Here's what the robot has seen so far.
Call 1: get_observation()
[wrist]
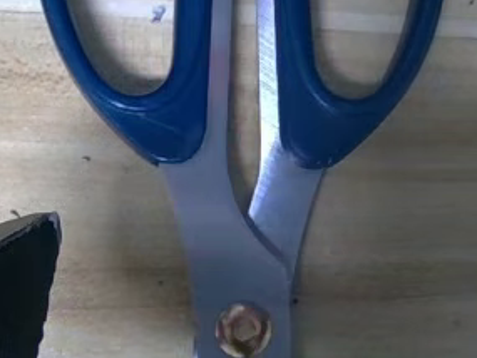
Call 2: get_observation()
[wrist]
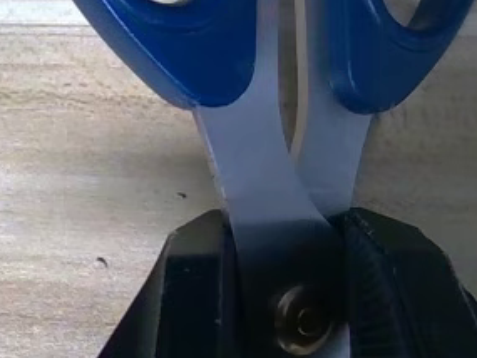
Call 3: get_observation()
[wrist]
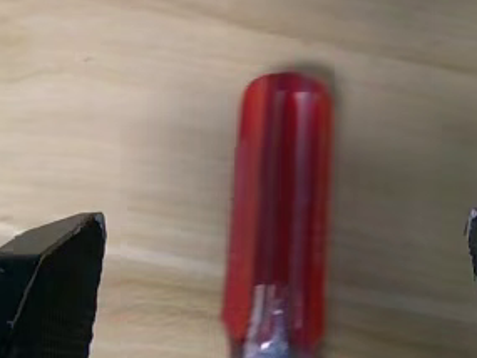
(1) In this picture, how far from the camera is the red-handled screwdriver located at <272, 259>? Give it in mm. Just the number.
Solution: 151
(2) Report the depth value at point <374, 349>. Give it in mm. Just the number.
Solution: 167
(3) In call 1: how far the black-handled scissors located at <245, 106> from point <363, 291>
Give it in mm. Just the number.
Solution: 44
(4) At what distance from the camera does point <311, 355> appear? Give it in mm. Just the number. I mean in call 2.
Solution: 94
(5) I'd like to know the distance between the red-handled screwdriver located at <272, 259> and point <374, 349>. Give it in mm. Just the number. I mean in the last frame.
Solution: 40
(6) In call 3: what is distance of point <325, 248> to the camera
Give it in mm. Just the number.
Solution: 158
